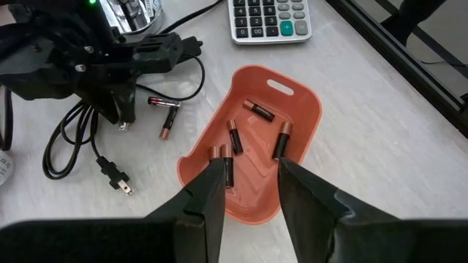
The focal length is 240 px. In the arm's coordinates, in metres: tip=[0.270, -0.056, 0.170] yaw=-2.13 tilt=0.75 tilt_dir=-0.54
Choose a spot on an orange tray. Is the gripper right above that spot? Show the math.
Orange tray: at (252, 198)
Where the gripper would land: (246, 205)
Gap right in the picture ≈ 0.008 m
Gap up in the picture ≈ 0.008 m
Picture right, in the arm's axes = (cos(yaw), sin(yaw)) = (cos(-2.13), sin(-2.13)) = (-0.531, -0.848)
Picture up, in the arm's axes = (-sin(yaw), cos(yaw)) = (0.848, -0.531)
Move = gap right × picture right + gap up × picture up = 0.008 × (-0.531, -0.848) + 0.008 × (0.848, -0.531) = (0.003, -0.011) m
Goal = tip + move = (0.270, -0.056) + (0.003, -0.011) = (0.273, -0.067) m
Distance to move = √(0.003² + (-0.011)²) = 0.011 m
Lined up (within 0.02 m)? 0.011 < 0.02, so yes
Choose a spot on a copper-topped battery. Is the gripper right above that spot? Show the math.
Copper-topped battery: at (235, 136)
Where the gripper would land: (246, 205)
Gap right in the picture ≈ -0.012 m
Gap up in the picture ≈ 0.080 m
Picture right, in the arm's axes = (cos(yaw), sin(yaw)) = (cos(-2.13), sin(-2.13)) = (-0.531, -0.848)
Picture up, in the arm's axes = (-sin(yaw), cos(yaw)) = (0.848, -0.531)
Move = gap right × picture right + gap up × picture up = -0.012 × (-0.531, -0.848) + 0.080 × (0.848, -0.531) = (0.074, -0.032) m
Goal = tip + move = (0.270, -0.056) + (0.074, -0.032) = (0.344, -0.088) m
Distance to move = √(0.074² + (-0.032)²) = 0.081 m
Lined up (within 0.02 m)? 0.081 ≥ 0.02, so no
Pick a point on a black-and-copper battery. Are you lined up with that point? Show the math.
Black-and-copper battery: at (287, 126)
Where the gripper would land: (246, 205)
Gap right in the picture ≈ 0.050 m
Gap up in the picture ≈ 0.092 m
Picture right, in the arm's axes = (cos(yaw), sin(yaw)) = (cos(-2.13), sin(-2.13)) = (-0.531, -0.848)
Picture up, in the arm's axes = (-sin(yaw), cos(yaw)) = (0.848, -0.531)
Move = gap right × picture right + gap up × picture up = 0.050 × (-0.531, -0.848) + 0.092 × (0.848, -0.531) = (0.051, -0.091) m
Goal = tip + move = (0.270, -0.056) + (0.051, -0.091) = (0.321, -0.147) m
Distance to move = √(0.051² + (-0.091)²) = 0.104 m
Lined up (within 0.02 m)? 0.104 ≥ 0.02, so no
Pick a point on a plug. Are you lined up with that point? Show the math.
Plug: at (119, 178)
Where the gripper would land: (246, 205)
Gap right in the picture ≈ -0.138 m
Gap up in the picture ≈ 0.027 m
Picture right, in the arm's axes = (cos(yaw), sin(yaw)) = (cos(-2.13), sin(-2.13)) = (-0.531, -0.848)
Picture up, in the arm's axes = (-sin(yaw), cos(yaw)) = (0.848, -0.531)
Move = gap right × picture right + gap up × picture up = -0.138 × (-0.531, -0.848) + 0.027 × (0.848, -0.531) = (0.096, 0.103) m
Goal = tip + move = (0.270, -0.056) + (0.096, 0.103) = (0.366, 0.047) m
Distance to move = √(0.096² + 0.103²) = 0.141 m
Lined up (within 0.02 m)? 0.141 ≥ 0.02, so no
